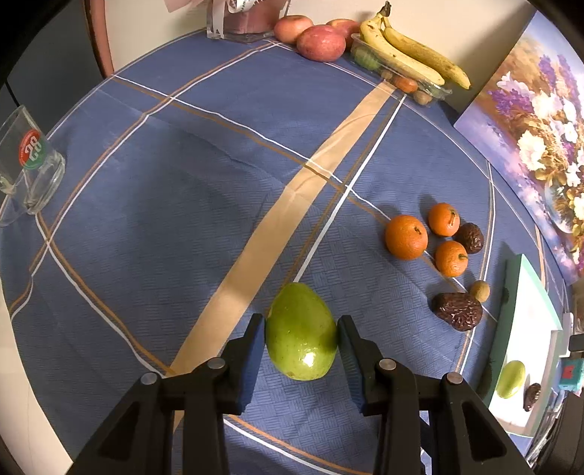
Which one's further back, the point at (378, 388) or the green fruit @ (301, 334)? The more distant is the green fruit @ (301, 334).
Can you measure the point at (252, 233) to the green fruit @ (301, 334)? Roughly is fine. Just about 10cm.
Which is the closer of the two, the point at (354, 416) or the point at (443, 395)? Looks like the point at (443, 395).
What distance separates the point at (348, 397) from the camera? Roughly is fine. 14cm, roughly.
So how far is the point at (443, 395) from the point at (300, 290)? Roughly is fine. I'd say 8cm.
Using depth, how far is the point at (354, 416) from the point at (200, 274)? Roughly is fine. roughly 16cm
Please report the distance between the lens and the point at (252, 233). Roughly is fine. 18cm.
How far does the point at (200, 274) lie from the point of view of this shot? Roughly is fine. That's 16cm.
